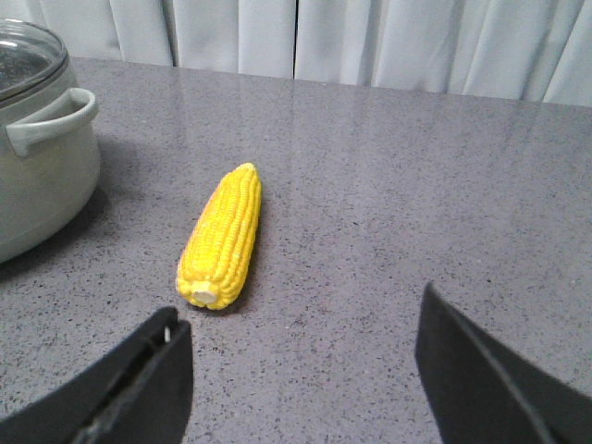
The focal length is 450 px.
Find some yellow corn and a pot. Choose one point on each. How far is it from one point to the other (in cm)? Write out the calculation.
Yellow corn: pixel (213, 268), depth ≈ 32.2 cm
Pot: pixel (50, 161), depth ≈ 35.1 cm
Difference across the image ≈ 15.1 cm
Depth difference = 35.1 - 32.2 = 2.9 cm
Straight-line distance = √(difference across the image² + depth difference²) = √(15.1² + 2.9²) = 15.4 cm
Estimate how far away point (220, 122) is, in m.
0.600
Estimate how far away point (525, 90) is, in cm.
70.5
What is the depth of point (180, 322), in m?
0.109
